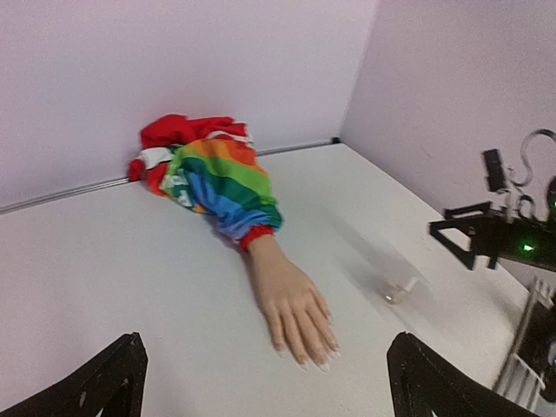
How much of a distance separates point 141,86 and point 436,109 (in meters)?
0.70

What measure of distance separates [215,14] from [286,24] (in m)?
0.18

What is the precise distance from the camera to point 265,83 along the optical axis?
2.221ft

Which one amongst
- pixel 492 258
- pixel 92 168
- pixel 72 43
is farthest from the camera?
pixel 92 168

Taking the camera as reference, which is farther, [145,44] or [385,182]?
[385,182]

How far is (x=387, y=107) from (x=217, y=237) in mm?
624

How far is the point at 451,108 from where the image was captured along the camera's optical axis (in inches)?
24.87

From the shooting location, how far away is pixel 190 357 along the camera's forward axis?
31.6cm

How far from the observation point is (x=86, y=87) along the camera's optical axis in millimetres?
442

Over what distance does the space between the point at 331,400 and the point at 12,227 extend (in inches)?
22.96

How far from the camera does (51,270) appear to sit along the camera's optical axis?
35.7 cm

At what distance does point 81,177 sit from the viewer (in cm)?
53.6

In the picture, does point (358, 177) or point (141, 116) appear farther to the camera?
point (358, 177)

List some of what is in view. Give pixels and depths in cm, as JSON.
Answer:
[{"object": "nails", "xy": [321, 367], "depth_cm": 33.2}]

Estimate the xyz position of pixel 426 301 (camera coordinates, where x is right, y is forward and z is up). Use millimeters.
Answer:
(271, 448, -170)

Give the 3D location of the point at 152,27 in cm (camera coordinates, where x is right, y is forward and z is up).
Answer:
(-21.7, 44.9, 32.3)

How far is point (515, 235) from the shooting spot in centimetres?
27.1

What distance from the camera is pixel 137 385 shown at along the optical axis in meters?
0.09
